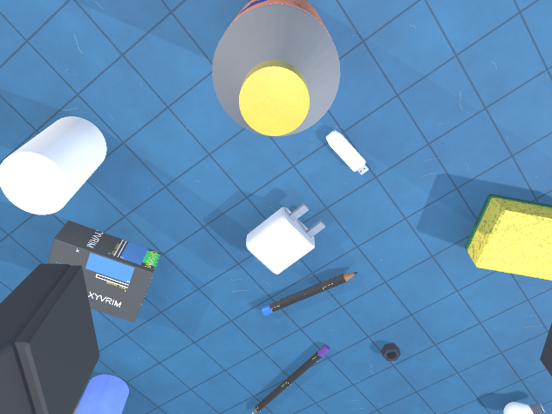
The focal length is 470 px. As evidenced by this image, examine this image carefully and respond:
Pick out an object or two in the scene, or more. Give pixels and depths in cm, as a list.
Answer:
- plug (346, 152): 37.7 cm
- cylinder (52, 166): 30.9 cm
- sponge (514, 237): 38.3 cm
- pencil (307, 293): 44.3 cm
- nut (391, 355): 48.5 cm
- charger (282, 239): 39.5 cm

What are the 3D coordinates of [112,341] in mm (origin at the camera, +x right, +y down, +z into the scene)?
(-169, 138, 487)

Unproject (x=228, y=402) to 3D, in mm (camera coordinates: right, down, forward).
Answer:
(-54, 218, 528)

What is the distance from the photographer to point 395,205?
0.407 m

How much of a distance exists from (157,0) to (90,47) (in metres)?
0.062

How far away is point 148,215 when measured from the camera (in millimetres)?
416

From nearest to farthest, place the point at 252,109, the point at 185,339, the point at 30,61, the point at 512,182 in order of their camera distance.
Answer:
the point at 252,109 → the point at 30,61 → the point at 512,182 → the point at 185,339

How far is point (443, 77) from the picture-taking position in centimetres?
35.5

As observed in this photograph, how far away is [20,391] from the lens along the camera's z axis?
78 millimetres

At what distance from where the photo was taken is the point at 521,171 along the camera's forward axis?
1.279 feet

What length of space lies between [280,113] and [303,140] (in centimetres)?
18.0

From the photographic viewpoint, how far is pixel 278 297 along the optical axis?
0.457 m

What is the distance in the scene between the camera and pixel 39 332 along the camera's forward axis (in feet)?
0.255

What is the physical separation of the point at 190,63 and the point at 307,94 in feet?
0.600

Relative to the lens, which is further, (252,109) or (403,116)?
(403,116)

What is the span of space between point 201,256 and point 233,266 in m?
0.031

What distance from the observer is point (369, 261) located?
0.435 meters

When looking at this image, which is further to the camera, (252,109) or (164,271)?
(164,271)
